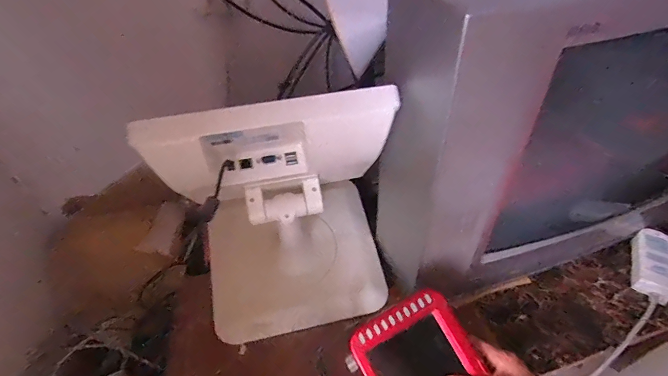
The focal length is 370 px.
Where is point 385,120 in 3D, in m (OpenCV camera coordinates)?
(0.056, -0.074, 0.400)

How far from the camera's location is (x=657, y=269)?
601mm

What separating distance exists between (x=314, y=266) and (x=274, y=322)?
108 mm

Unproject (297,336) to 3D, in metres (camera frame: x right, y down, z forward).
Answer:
(-0.057, 0.230, 0.570)

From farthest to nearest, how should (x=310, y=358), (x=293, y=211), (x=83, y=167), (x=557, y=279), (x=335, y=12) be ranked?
(x=83, y=167)
(x=557, y=279)
(x=310, y=358)
(x=293, y=211)
(x=335, y=12)

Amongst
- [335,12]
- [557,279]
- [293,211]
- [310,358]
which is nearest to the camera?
[335,12]

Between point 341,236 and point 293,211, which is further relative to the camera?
point 341,236

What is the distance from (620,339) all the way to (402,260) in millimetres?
348

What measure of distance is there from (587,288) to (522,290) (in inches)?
4.18

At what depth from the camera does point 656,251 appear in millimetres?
618

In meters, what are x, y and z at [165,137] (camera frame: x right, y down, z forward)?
(-0.164, -0.049, 0.358)

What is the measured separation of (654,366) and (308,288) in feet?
5.660

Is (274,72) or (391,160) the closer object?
(391,160)

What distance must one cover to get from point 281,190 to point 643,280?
0.605 meters

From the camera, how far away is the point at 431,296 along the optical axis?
16.40 inches

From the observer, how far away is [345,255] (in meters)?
0.627

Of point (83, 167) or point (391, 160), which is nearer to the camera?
point (391, 160)

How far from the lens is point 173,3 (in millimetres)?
618

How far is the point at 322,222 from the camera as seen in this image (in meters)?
0.643

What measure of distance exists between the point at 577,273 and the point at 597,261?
0.143ft

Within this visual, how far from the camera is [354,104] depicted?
1.257 feet

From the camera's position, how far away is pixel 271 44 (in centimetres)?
65.9

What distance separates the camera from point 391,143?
0.565 meters
